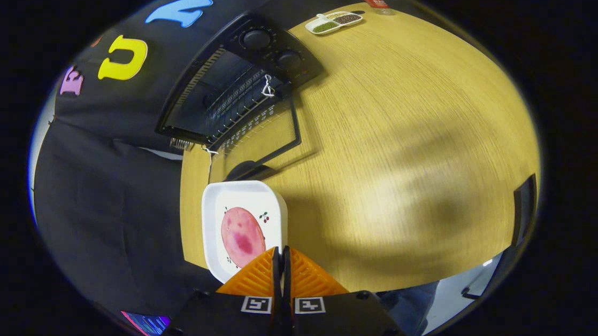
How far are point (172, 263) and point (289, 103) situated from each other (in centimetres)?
112.5

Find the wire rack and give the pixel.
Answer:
(239, 98)

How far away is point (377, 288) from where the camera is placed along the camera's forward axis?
0.506 ft

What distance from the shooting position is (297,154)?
268mm

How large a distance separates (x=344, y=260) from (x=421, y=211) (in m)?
0.121

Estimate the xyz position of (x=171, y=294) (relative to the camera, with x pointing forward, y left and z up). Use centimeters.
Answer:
(54.6, 75.5, -84.9)

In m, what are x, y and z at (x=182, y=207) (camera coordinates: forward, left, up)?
(0.588, 0.476, -0.177)

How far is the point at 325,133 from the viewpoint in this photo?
24.5 centimetres

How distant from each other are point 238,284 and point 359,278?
173 mm

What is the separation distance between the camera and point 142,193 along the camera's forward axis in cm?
70.8

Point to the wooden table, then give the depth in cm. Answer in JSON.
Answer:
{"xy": [395, 143], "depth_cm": 18.4}

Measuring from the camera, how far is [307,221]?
23.6 centimetres

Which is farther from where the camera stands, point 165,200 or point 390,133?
point 165,200

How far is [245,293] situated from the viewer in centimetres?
6.8

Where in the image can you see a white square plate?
[214, 208]

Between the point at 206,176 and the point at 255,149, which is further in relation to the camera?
the point at 206,176

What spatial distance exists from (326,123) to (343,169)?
0.271 feet

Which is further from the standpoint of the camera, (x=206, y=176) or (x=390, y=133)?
(x=206, y=176)

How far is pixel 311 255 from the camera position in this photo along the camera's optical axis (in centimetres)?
22.2

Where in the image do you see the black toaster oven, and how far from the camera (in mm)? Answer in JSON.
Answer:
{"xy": [191, 98], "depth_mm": 377}

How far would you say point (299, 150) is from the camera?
0.872 feet
